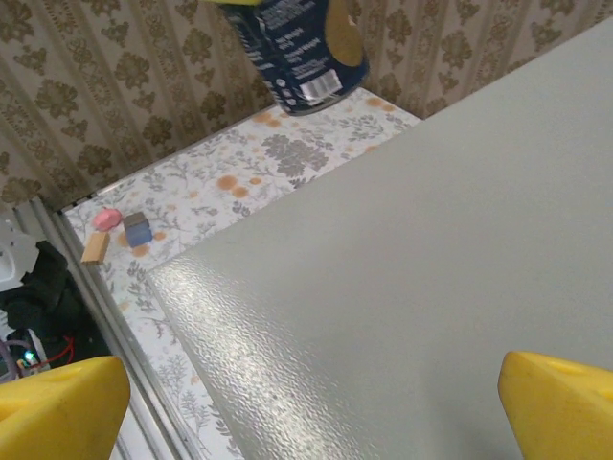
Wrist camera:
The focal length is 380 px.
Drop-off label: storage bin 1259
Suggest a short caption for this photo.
Gripper view of a patterned tabletop
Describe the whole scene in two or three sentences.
A large, smooth grey panel covers much of a table surface with a floral pattern, and a dark blue container with a barcode is at the top of the view. A few small objects sit near the left edge of the table, next to a metal rail and some wired equipment. Patterned wallpaper is behind, and two yellow gripper fingers show at the bottom corners.
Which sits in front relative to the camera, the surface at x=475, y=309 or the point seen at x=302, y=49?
the surface at x=475, y=309
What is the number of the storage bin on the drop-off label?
Bin 1259
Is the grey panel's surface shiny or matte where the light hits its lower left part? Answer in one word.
Shiny
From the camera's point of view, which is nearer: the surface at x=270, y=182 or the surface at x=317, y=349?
the surface at x=317, y=349
